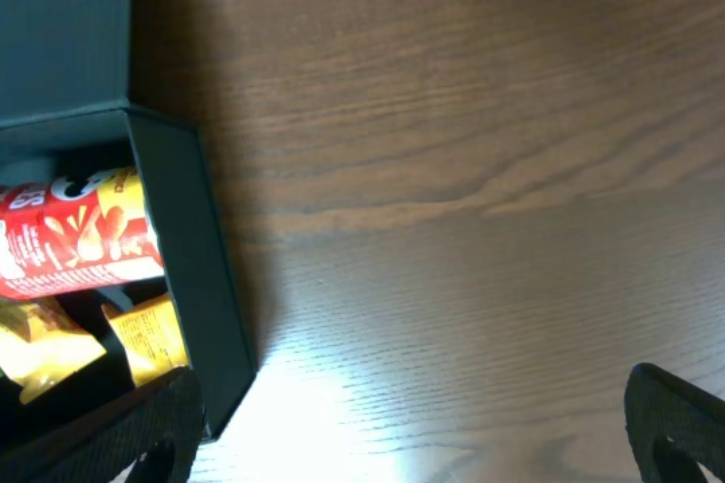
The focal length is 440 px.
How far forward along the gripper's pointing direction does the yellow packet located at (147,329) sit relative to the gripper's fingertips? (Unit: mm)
Around 127mm to go.
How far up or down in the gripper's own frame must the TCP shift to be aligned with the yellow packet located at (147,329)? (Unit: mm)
Move the gripper 76mm down.
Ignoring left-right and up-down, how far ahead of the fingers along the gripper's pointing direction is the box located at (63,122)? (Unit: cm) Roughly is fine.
About 14cm, forward only.
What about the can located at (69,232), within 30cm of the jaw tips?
Yep
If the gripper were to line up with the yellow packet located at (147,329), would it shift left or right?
Left, I think.
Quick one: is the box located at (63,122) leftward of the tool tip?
Yep
